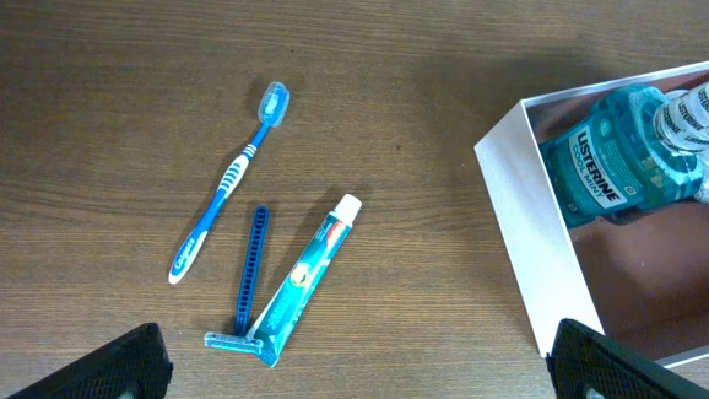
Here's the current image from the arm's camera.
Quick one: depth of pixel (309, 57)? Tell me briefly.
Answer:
The distance from the camera to pixel (309, 57) is 378 millimetres.
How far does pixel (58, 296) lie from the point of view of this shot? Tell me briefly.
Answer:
Pixel (58, 296) has a depth from the camera of 315 millimetres.
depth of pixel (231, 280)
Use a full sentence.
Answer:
From where the picture was taken, pixel (231, 280) is about 325 millimetres away.
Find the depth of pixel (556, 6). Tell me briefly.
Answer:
The camera is separated from pixel (556, 6) by 408 millimetres.
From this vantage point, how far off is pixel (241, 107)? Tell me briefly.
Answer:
The photo places pixel (241, 107) at a depth of 361 millimetres.
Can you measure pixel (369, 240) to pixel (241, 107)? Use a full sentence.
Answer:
Pixel (241, 107) lies at a distance from pixel (369, 240) of about 166 millimetres.
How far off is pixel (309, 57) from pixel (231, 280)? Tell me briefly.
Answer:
The 3D distance between pixel (231, 280) and pixel (309, 57) comes to 215 millimetres.
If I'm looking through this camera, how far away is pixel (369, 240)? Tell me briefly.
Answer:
The depth of pixel (369, 240) is 339 millimetres.
